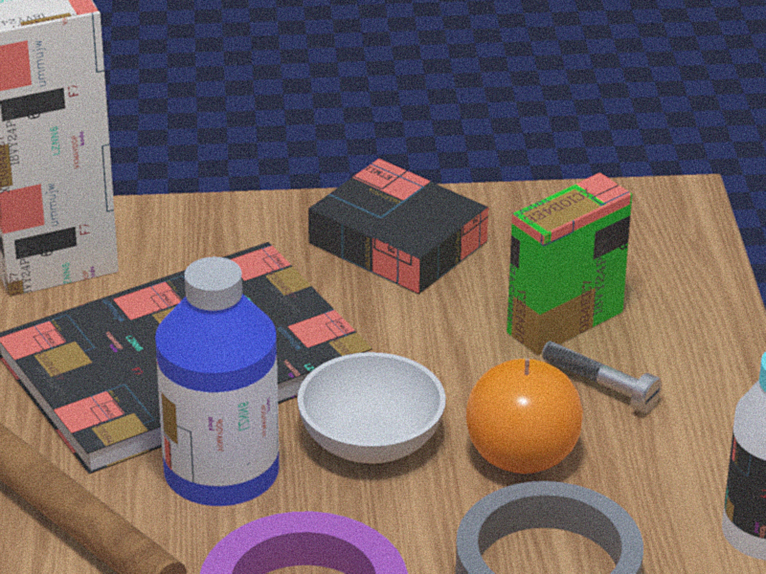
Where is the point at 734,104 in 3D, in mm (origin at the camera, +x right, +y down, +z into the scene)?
(470, -244, 3259)

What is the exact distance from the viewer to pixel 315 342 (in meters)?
1.435

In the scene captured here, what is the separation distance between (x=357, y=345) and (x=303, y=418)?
0.285 ft

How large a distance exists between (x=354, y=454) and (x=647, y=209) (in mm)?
328

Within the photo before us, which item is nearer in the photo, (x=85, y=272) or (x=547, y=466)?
(x=547, y=466)

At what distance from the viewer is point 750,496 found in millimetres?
1290

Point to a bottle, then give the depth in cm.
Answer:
(217, 389), 129.3 cm

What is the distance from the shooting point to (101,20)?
3.426 metres

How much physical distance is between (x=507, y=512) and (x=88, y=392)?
25.7cm

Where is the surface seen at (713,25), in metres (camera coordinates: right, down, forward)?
(0.464, -0.368, 3.426)

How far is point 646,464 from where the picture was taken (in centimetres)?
137.2

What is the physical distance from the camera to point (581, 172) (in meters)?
3.126

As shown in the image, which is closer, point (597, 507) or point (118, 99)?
point (597, 507)

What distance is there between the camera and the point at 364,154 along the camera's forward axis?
315.6cm

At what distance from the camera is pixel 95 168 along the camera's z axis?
1.465 meters

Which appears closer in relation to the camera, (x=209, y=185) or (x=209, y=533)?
(x=209, y=533)

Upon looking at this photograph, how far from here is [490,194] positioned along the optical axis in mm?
1587

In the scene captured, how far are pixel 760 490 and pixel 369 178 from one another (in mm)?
382
